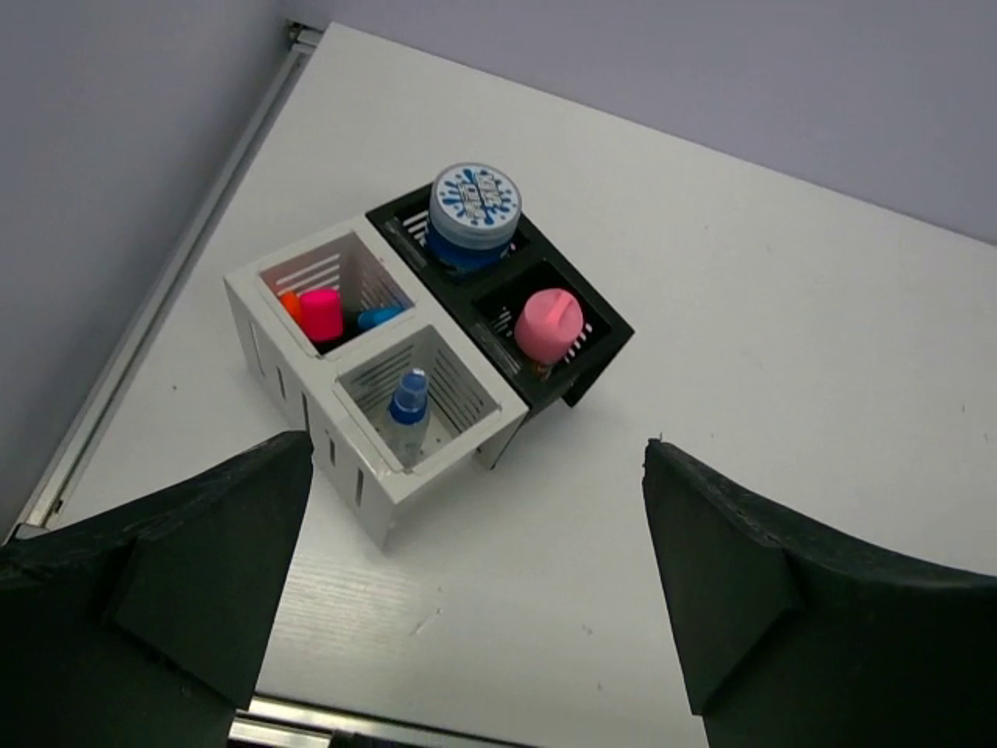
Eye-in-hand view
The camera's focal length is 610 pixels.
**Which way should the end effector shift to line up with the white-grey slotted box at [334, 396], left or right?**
left

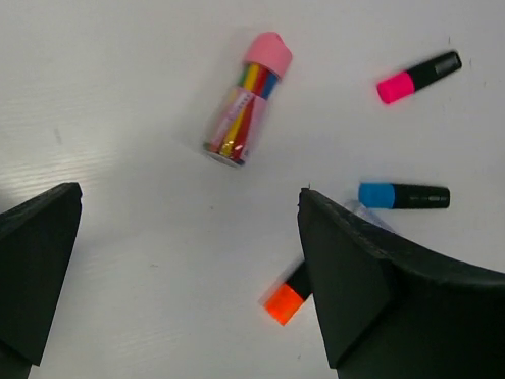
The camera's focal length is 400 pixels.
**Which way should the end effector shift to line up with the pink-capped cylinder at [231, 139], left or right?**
right

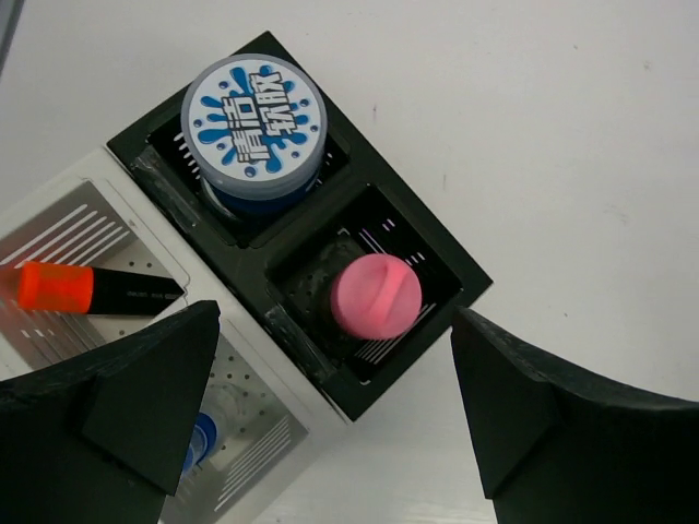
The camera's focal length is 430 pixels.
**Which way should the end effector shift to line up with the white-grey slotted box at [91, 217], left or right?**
left

